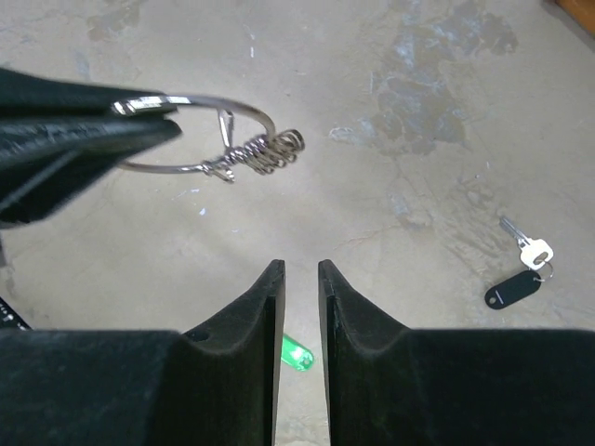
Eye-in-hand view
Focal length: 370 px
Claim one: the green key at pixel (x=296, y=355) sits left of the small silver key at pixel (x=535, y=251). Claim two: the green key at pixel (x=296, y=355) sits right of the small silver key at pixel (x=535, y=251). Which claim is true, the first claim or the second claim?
the first claim
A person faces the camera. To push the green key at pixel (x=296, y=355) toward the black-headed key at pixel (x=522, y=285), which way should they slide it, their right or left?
left
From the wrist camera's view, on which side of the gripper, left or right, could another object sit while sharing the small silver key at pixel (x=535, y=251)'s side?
right
